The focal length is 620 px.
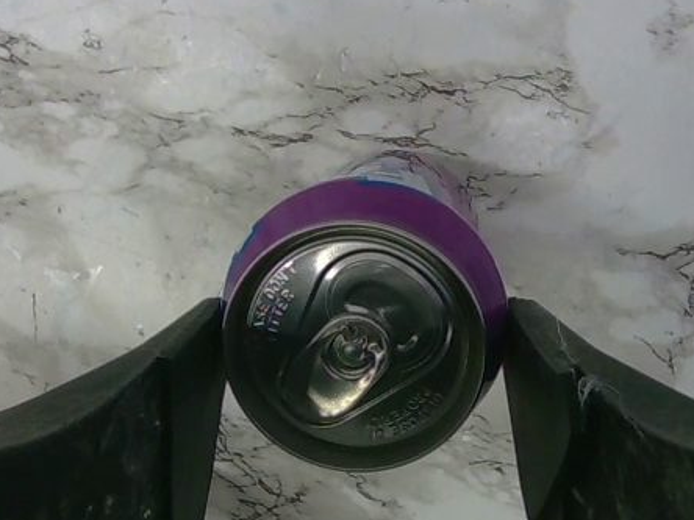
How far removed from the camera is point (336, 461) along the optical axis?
0.131m

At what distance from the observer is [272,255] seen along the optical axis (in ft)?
0.402

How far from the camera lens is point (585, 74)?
8.27 inches

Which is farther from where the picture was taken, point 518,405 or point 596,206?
point 596,206

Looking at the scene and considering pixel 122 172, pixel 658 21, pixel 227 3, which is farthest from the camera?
pixel 122 172

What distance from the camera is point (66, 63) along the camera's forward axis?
9.37 inches

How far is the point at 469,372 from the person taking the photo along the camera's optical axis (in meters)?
0.122

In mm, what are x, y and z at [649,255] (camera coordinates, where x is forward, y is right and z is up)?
(222, 113, 2)

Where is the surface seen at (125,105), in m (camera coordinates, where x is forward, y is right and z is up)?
(0.238, -0.084, 0.059)

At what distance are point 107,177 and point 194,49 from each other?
6.1 cm

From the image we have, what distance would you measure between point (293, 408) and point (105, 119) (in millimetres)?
163

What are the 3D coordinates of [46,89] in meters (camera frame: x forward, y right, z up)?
(0.242, -0.115, 0.065)

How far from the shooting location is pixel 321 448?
13.0cm

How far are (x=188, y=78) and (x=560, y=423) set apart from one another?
190 mm

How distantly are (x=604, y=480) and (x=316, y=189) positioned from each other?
78 mm

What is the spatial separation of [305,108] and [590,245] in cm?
11.8

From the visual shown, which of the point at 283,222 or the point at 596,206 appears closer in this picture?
the point at 283,222

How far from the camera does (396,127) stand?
0.738 ft

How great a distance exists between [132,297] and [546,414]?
19.5 cm

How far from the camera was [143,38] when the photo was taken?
0.231m

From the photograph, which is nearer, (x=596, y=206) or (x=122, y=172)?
(x=596, y=206)

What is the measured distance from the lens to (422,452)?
129 mm

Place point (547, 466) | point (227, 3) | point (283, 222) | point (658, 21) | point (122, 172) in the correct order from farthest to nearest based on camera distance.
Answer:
point (122, 172) > point (227, 3) > point (658, 21) > point (283, 222) > point (547, 466)
